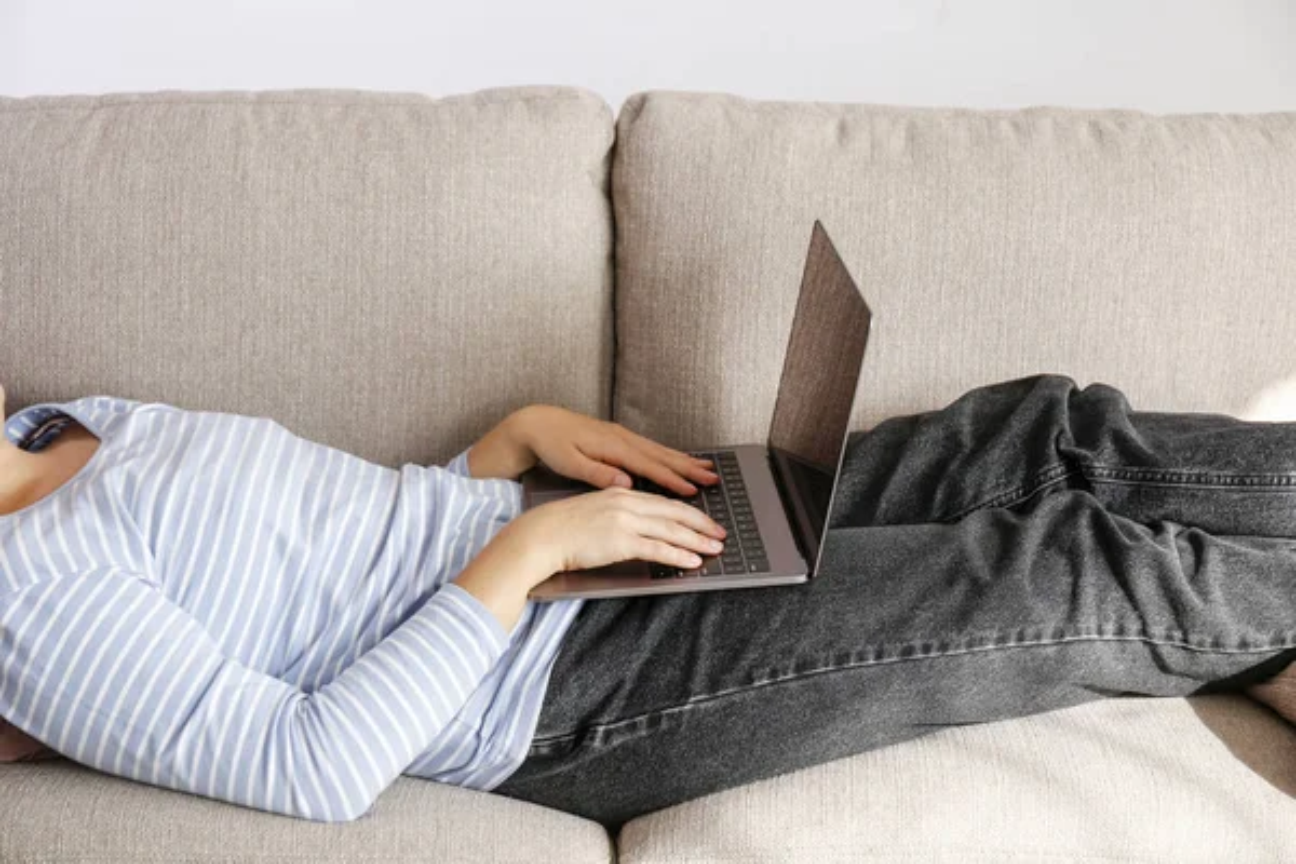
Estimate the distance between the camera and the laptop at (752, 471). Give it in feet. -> 5.6
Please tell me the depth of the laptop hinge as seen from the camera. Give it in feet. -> 5.4
